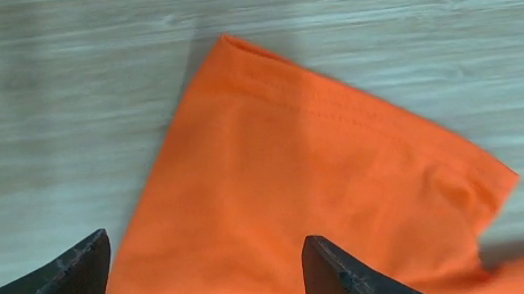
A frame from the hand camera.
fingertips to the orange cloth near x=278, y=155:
0.067 metres
